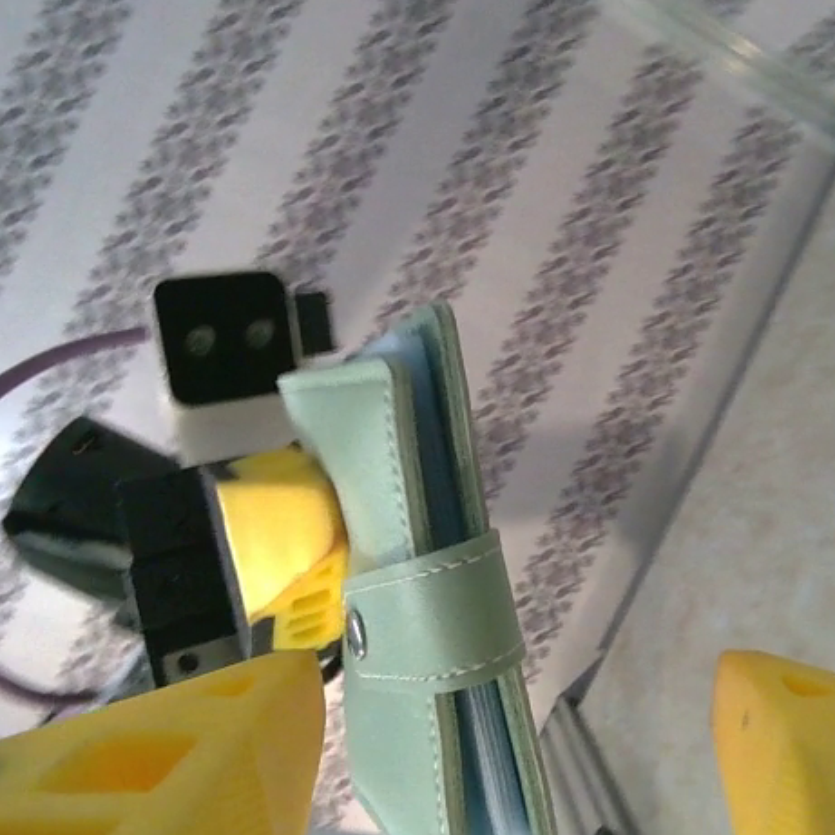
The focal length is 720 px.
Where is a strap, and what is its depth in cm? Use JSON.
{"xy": [435, 622], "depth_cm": 11.6}
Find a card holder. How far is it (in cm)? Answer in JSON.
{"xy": [439, 727], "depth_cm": 11.8}
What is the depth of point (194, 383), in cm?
22.3
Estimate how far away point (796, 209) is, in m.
0.81
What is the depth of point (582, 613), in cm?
81.6
